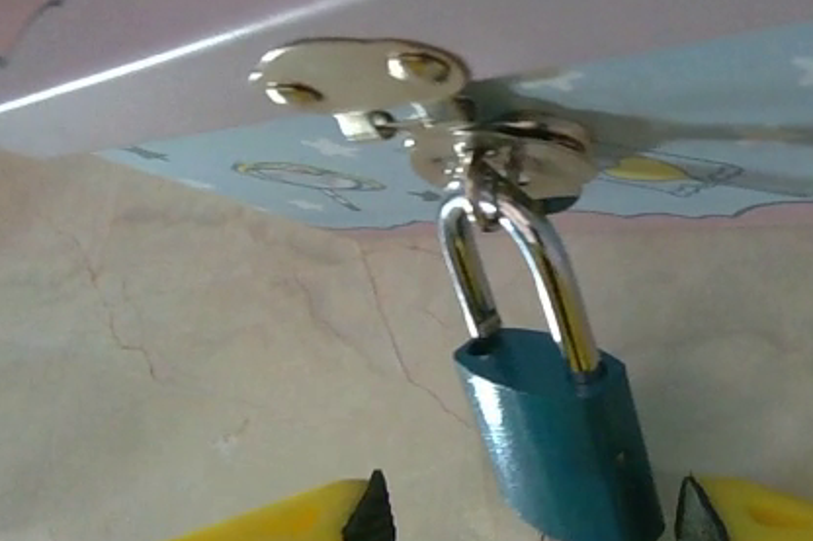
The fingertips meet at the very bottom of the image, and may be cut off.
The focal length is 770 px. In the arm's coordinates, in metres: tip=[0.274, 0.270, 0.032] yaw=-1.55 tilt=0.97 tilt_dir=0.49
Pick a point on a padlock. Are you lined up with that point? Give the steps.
Padlock: at (557, 430)
Spot straight below the gripper: (539, 518)
Offset right in the image ~ 0.007 m
Offset up in the image ~ 0.010 m
Image right, in the arm's axes = (cos(yaw), sin(yaw)) = (cos(-1.55), sin(-1.55)) = (0.021, -1.000)
Image up, in the arm's axes = (-sin(yaw), cos(yaw)) = (1.000, 0.021)
Move = offset right * image right + offset up * image up = 0.007 * (0.021, -1.000) + 0.010 * (1.000, 0.021) = (0.010, -0.007) m
Target = tip + move = (0.274, 0.270) + (0.010, -0.007) = (0.284, 0.263) m
Distance to move = sqrt(0.010**2 + (-0.007)**2) = 0.012 m
Lined up (within 0.02 m)? 0.012 < 0.02, so yes
